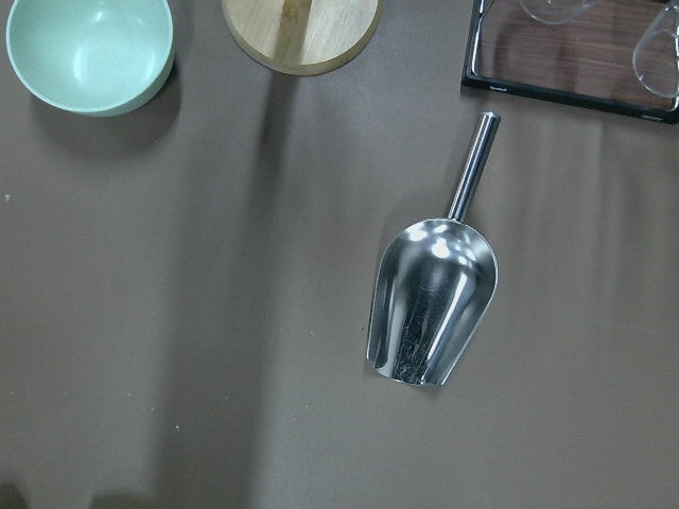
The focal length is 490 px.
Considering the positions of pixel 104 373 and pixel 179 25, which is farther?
pixel 179 25

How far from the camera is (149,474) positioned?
0.42 meters

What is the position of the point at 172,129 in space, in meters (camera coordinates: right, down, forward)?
(-0.154, -0.113, 0.450)

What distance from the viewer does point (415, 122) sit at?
45.7cm

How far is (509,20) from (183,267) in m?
0.38

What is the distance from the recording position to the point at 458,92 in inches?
18.15

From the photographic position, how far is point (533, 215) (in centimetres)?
45.2

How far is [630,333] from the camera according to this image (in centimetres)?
44.4

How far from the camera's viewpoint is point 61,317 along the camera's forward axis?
43.1 centimetres

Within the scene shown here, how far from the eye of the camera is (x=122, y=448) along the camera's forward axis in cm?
42.3

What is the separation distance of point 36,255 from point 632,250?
54.0cm

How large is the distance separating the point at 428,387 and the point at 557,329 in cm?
12.9

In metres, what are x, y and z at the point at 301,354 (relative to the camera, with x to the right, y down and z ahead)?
(-0.035, 0.090, 0.435)

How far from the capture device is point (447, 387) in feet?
1.43

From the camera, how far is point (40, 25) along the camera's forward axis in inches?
16.44

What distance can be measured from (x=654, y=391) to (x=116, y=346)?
1.579 feet

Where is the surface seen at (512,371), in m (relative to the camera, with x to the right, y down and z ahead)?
(0.154, 0.106, 0.438)

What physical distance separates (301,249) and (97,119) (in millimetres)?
223

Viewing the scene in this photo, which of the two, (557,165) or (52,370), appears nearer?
(52,370)

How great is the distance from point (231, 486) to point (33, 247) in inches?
10.78
